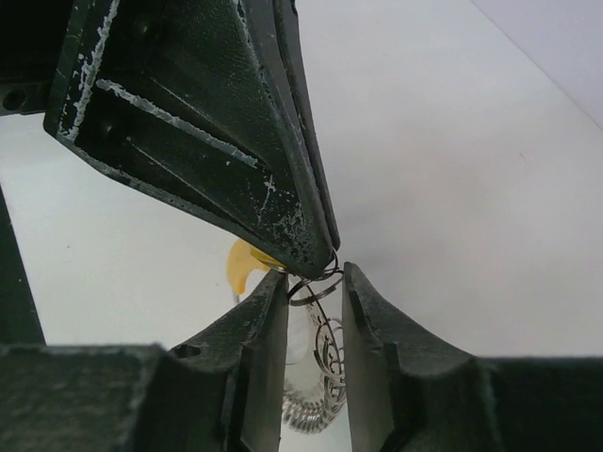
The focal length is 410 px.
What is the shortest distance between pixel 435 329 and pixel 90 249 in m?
0.29

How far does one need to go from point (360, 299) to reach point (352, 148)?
1.140ft

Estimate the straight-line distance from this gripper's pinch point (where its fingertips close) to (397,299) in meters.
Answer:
0.22

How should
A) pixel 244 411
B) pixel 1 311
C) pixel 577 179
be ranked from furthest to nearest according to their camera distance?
pixel 577 179 > pixel 1 311 > pixel 244 411

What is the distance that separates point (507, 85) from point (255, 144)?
0.57 metres

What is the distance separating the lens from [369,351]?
0.262 ft

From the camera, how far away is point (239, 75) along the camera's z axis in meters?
0.11

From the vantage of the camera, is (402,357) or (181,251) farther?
(181,251)

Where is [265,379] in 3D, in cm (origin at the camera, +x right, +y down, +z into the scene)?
(-0.7, 3.1, 8.3)

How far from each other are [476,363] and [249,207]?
0.304 feet

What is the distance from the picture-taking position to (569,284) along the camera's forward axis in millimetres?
399

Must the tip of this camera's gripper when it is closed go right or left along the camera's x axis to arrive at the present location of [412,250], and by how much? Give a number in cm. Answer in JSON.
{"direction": "right", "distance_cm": 10.1}

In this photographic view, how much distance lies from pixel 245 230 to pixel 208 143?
1.10 inches

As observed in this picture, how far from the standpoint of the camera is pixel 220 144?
0.12 metres

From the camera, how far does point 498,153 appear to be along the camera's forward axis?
1.579 ft

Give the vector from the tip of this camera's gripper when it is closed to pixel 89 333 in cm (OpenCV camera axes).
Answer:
(-15.5, 6.0, 14.4)

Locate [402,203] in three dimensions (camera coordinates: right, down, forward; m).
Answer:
(0.104, -0.023, 0.411)

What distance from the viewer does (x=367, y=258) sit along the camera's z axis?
369 millimetres

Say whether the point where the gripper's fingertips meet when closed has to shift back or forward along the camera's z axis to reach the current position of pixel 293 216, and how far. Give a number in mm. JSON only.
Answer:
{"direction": "back", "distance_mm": 30}

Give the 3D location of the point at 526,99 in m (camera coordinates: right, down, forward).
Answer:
(0.316, -0.178, 0.551)

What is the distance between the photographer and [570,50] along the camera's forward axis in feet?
1.82

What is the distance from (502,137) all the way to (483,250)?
0.18 meters

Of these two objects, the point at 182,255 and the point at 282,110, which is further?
the point at 182,255

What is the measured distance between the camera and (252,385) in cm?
6.7

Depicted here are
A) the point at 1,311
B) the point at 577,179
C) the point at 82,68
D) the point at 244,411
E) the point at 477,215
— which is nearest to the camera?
the point at 244,411

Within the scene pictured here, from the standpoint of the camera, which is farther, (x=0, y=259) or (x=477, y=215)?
(x=477, y=215)

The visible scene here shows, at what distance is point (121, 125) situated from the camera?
0.12 m
